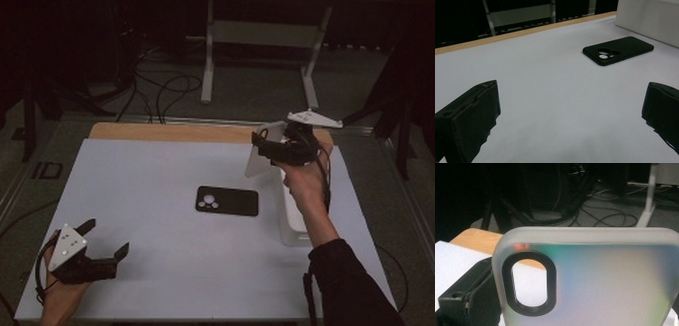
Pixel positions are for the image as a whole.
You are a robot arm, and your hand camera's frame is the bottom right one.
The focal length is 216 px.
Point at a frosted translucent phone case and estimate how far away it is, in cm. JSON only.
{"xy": [593, 305], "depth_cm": 7.9}
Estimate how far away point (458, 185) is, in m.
1.343
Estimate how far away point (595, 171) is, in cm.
198.0
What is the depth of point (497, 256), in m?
0.068
